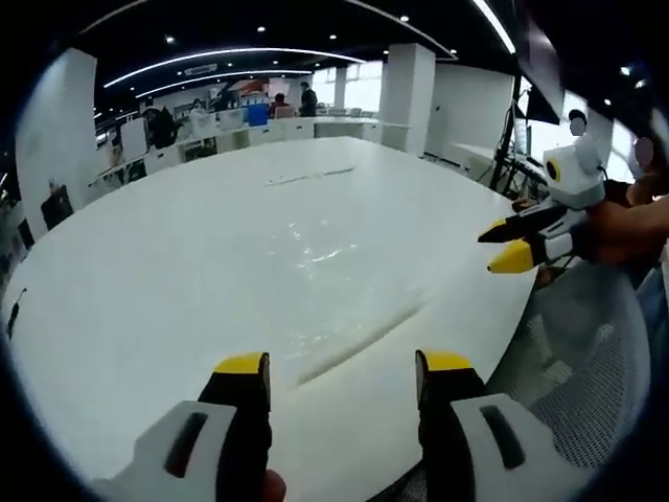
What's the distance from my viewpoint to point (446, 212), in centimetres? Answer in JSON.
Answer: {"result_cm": 47.5}
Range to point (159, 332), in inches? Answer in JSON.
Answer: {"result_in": 7.3}
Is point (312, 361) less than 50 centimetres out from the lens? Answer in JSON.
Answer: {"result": true}
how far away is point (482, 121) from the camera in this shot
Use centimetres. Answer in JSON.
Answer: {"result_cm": 317.1}
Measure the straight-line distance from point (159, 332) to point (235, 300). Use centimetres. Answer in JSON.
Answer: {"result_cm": 11.3}
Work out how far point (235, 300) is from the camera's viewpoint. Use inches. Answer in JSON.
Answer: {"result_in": 9.5}
